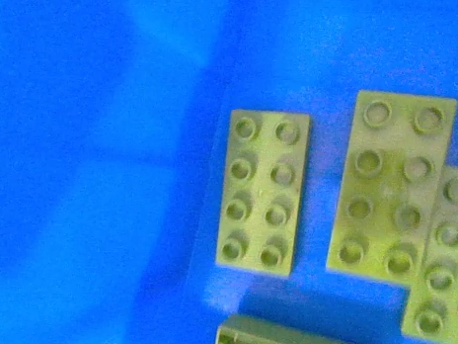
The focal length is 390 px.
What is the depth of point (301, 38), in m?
0.152
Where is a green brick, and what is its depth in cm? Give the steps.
Pixel: (267, 150)
Opposite edges: (251, 270), (271, 112)
Span in the image = √((271 − 251)² + (270 − 112)²) = 159 px
Physical span ≈ 6.3 cm
Depth = focal length × physical span ÷ span in the image = 390 × 6.3 ÷ 159 = 15.5 cm
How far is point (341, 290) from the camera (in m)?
0.156
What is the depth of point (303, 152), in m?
0.150
